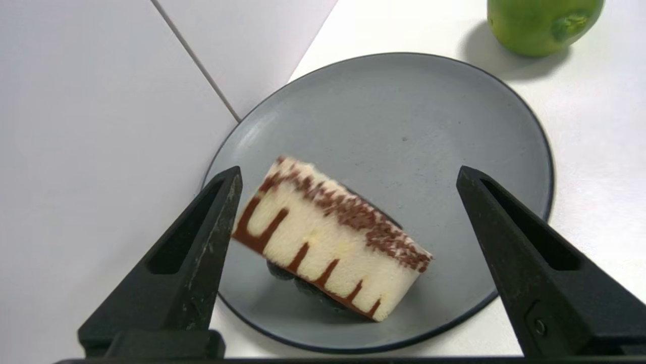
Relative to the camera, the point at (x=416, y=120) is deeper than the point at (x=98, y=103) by 6 centimetres.
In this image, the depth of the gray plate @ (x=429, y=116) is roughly 24 centimetres.
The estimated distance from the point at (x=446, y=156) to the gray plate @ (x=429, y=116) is 4 centimetres.
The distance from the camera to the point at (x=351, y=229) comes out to 15 centimetres.
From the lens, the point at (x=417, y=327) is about 16 centimetres away.
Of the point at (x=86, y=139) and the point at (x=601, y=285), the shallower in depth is the point at (x=601, y=285).
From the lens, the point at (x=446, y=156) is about 22 centimetres away.
